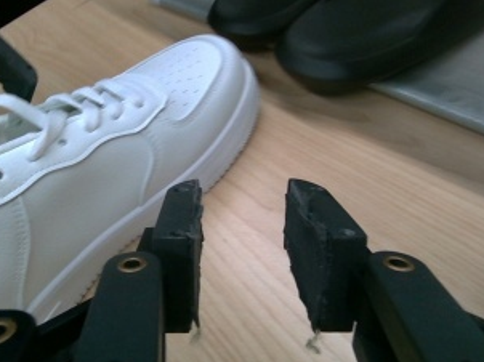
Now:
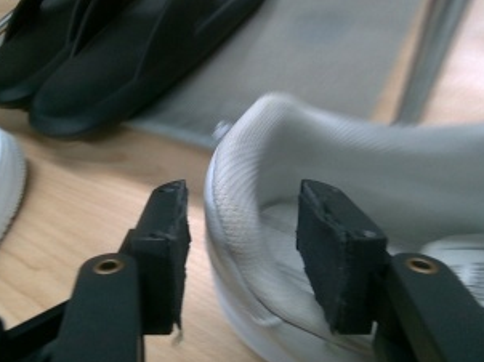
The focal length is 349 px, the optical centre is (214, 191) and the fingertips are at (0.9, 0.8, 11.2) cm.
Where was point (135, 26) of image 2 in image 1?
out of view
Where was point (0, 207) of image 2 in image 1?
[238, 138]
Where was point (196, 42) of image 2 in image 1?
[480, 10]
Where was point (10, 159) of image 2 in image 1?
[253, 92]
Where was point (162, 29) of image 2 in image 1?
out of view
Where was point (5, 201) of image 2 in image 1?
[242, 133]
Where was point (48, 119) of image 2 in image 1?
[305, 58]
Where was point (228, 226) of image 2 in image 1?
out of view
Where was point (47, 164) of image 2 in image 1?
[272, 107]
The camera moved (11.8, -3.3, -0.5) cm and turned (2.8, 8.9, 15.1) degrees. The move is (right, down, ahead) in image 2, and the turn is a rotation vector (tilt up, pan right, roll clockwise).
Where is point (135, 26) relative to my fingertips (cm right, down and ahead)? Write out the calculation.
In image 1: out of view, so can't triangulate
Depth by eye ≈ 28.1 cm
Right of the camera = (x - centre x) · depth / focal length = (135 - 214) · 28.1 / 349 = -6.4 cm
Down from the camera = (y - centre y) · depth / focal length = (26 - 191) · 28.1 / 349 = -13.3 cm
Offset = (right, down, depth) - fingertips = (-6.4, -13.3, 28.1) - (0.9, 0.8, 11.2) = (-7.3, -14.1, 16.9) cm
Would the fingertips close on that exact spot? no
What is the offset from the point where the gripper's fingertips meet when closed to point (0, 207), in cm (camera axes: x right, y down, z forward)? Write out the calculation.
In image 1: (238, 138)
Lens distortion: small
Without the rotation = (238, 138) rotated by (-2.8, -8.9, -15.1) degrees = (172, 158)
Disparity in x = 172 - 0 = 172 px
Pixels from centre = 172 - 214 = -42 px
Depth = (focal length · move right - pixels from centre · move ahead) / disparity = (349 · 11.8 - (-42) · (-0.5)) / 172 = (4118.2 - 21) / 172 = 4097.2 / 172 = 23.8 cm
Right of the camera = (x - centre x) · depth / focal length = (0 - 214) · 23.8 / 349 = -14.6 cm
Down from the camera = (y - centre y) · depth / focal length = (207 - 191) · 23.8 / 349 = 1.1 cm
Offset = (right, down, depth) - fingertips = (-14.6, 1.1, 23.8) - (0.9, 0.8, 11.2) = (-15.5, 0.3, 12.6) cm
Would the fingertips close on that exact spot? no
